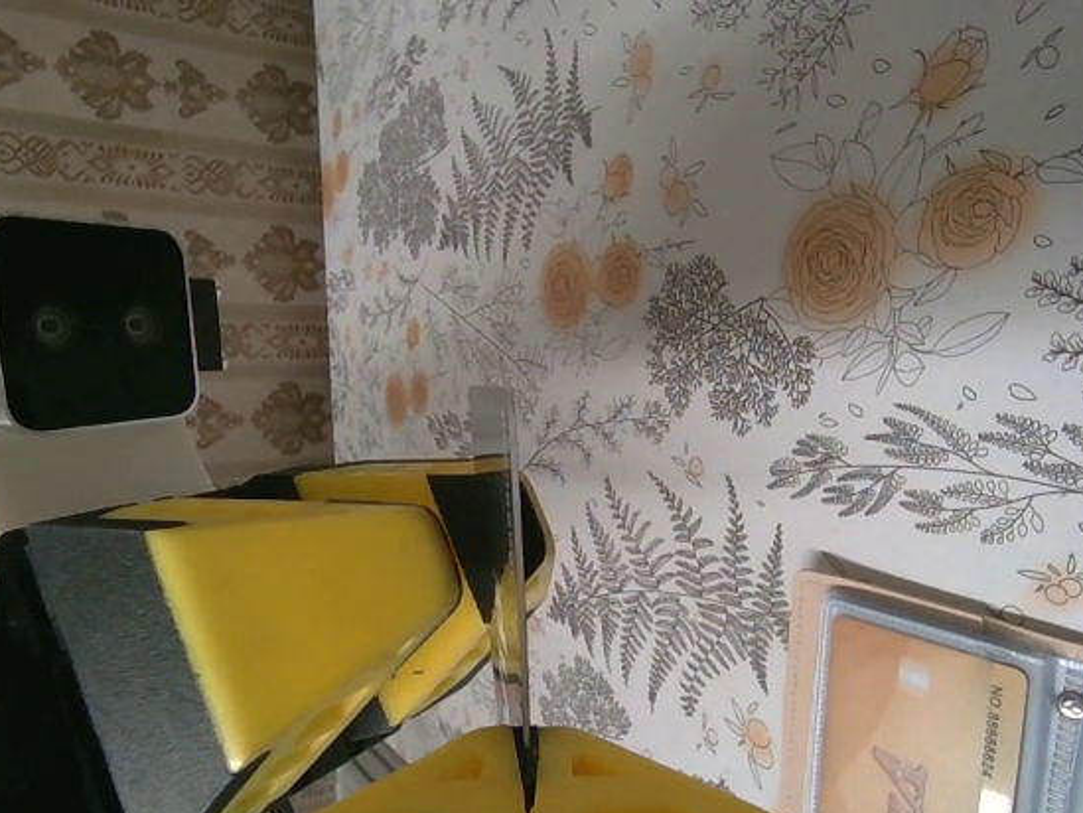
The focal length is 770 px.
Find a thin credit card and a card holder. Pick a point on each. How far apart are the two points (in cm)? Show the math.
Thin credit card: pixel (922, 715), depth ≈ 21.2 cm
Card holder: pixel (967, 748), depth ≈ 20.1 cm
Gap in the image plane ≈ 0.8 cm
Depth gap = 21.2 - 20.1 = 1.1 cm
Total distance = √(gap in the image plane² + depth gap²) = √(0.8² + 1.1²) = 1.4 cm
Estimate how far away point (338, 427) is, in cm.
65.8
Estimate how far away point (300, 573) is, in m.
0.106
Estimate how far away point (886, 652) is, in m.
0.219
